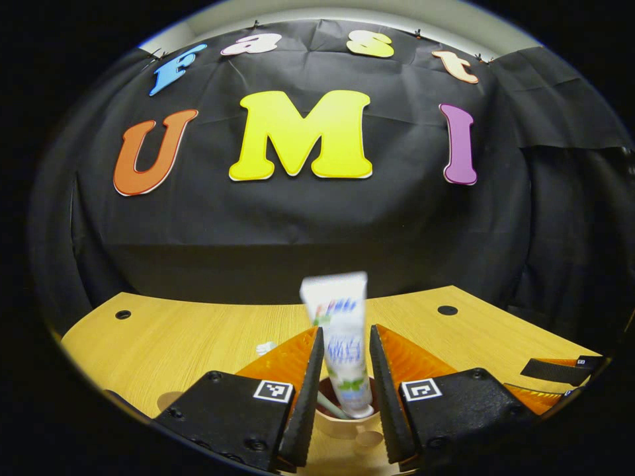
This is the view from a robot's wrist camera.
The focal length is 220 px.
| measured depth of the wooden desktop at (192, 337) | 318 mm. |
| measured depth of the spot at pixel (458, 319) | 352 mm. |
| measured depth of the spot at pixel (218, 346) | 307 mm. |
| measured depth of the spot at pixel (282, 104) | 447 mm. |
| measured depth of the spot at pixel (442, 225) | 518 mm. |
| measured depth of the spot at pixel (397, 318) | 391 mm. |
